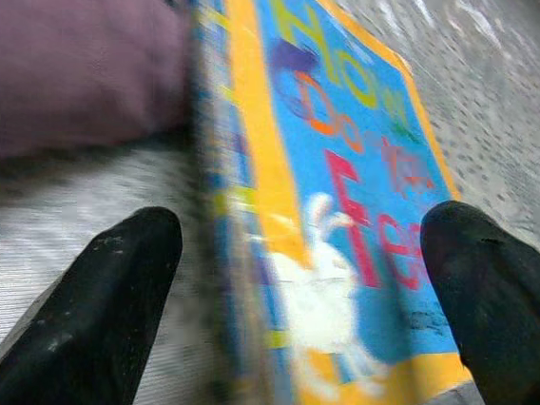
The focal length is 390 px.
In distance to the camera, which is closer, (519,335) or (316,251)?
(519,335)

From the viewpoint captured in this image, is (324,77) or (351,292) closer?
(351,292)

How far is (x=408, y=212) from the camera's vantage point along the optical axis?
0.140 meters

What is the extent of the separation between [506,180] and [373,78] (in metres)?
0.135

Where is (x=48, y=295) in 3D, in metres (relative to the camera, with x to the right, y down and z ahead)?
(-0.036, 0.015, 0.064)

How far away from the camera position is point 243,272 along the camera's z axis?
0.076m

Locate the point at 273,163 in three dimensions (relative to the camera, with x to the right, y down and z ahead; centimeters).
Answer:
(0.1, -1.0, 9.9)

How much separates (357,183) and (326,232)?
0.032m

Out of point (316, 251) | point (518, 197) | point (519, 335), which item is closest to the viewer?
point (519, 335)

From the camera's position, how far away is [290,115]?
0.380ft

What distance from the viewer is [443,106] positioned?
0.255 meters

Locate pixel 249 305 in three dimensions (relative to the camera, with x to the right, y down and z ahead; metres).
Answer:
(-0.004, 0.020, 0.073)

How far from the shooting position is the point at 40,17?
0.074 meters

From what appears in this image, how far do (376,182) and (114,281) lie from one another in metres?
0.097

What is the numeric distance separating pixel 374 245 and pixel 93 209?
0.079 metres

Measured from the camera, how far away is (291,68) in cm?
12.8

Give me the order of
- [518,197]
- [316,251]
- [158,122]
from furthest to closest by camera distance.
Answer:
[518,197]
[158,122]
[316,251]

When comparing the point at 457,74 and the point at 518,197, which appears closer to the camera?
the point at 518,197

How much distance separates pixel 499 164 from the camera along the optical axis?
0.257 meters

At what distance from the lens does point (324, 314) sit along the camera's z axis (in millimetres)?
84

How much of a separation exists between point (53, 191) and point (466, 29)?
407 millimetres

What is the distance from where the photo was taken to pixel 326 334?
0.082 metres

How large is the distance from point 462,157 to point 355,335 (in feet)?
0.599
